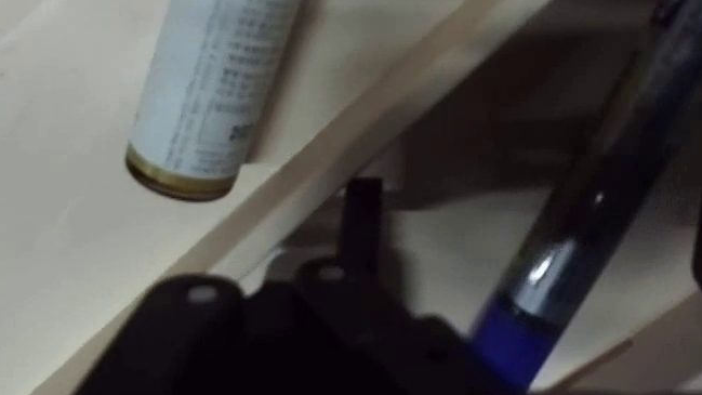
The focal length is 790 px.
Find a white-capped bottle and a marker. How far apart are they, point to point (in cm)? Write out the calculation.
White-capped bottle: at (222, 9), depth ≈ 14.9 cm
Marker: at (623, 139), depth ≈ 16.5 cm
Offset in the image plane ≈ 8.3 cm
Depth offset = 16.5 − 14.9 = 1.6 cm
Straight-line distance = √(offset in the image plane² + depth offset²) = √(8.3² + 1.6²) = 8.5 cm
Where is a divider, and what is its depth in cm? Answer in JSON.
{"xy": [450, 33], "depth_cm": 16.5}
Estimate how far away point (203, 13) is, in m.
0.15
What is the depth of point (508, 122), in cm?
17.6
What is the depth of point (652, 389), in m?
0.19
